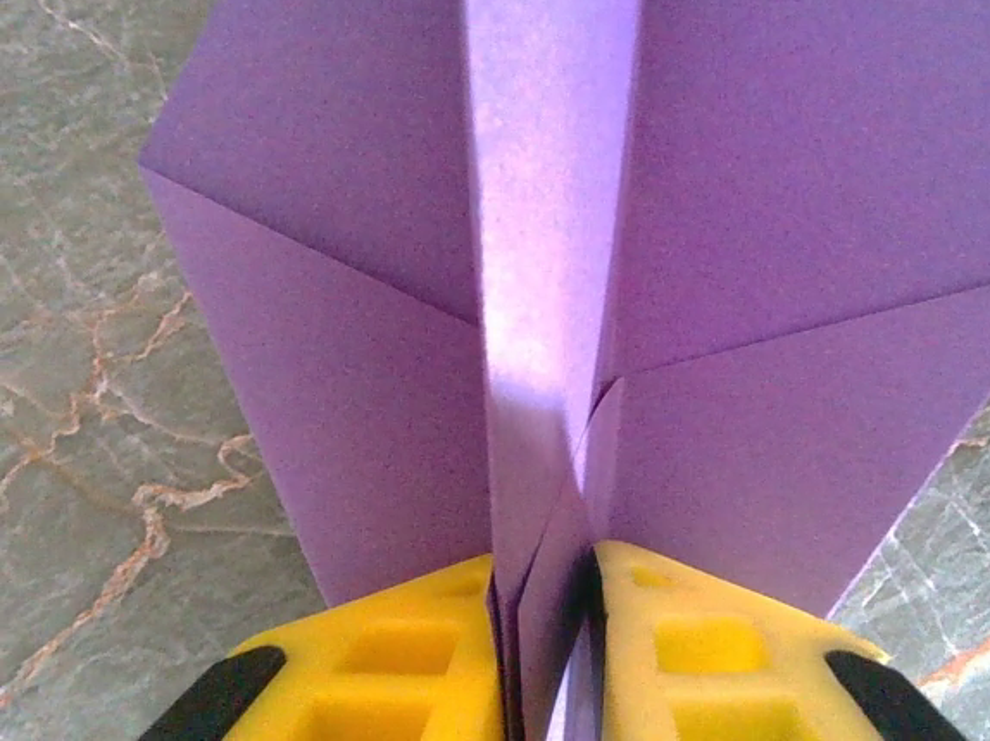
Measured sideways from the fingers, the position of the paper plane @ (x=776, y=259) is 0.029 meters right.
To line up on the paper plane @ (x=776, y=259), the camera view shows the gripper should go up.
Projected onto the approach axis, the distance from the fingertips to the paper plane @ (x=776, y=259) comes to 0.015 meters.
